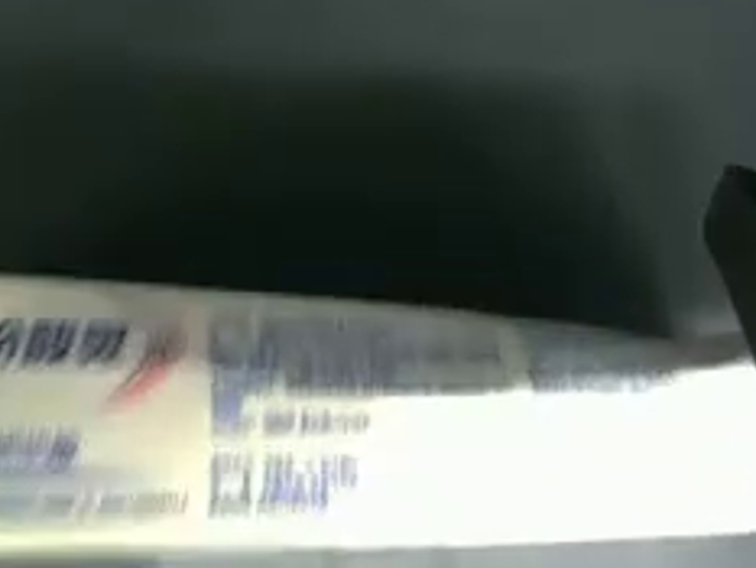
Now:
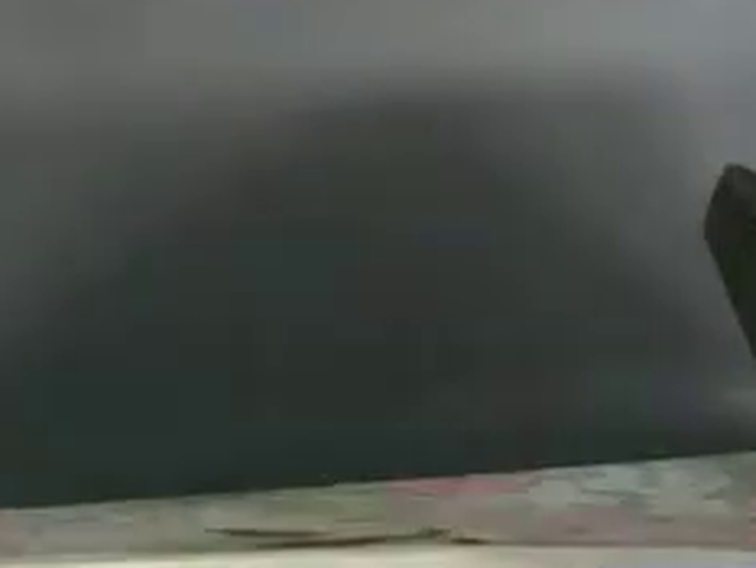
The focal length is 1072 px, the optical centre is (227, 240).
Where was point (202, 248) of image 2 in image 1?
[241, 175]
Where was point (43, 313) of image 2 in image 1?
[125, 212]
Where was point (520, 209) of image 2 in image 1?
[467, 168]
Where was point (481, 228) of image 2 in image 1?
[440, 179]
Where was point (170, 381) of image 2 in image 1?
[214, 268]
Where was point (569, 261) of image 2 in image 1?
[501, 207]
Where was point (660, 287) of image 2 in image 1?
[565, 231]
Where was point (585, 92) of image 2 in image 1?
[514, 91]
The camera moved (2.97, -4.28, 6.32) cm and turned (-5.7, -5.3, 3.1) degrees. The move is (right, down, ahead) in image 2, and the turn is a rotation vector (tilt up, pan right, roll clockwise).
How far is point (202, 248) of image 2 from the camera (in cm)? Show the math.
In image 1: (241, 175)
Lens distortion: small
Without the rotation = (241, 175) rotated by (5.7, 5.3, -3.1) degrees = (335, 63)
Parallax in y = 63 - 248 = -185 px
Pixels from centre = 63 - 240 = -177 px
Depth = (focal length · move down - pixels from centre · move ahead) / parallax = (1072 · (-4.28) - (-177) · 6.32) / (-185) = (-4588.16 - (-1118.64)) / (-185) = -3469.52 / (-185) = 18.8 cm
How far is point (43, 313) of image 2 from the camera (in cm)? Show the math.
In image 1: (125, 212)
Lens distortion: small
Without the rotation = (125, 212) rotated by (5.7, 5.3, -3.1) degrees = (220, 108)
Parallax in y = 108 - 313 = -205 px
Pixels from centre = 108 - 240 = -132 px
Depth = (focal length · move down - pixels from centre · move ahead) / parallax = (1072 · (-4.28) - (-132) · 6.32) / (-205) = (-4588.16 - (-834.24)) / (-205) = -3753.92 / (-205) = 18.3 cm
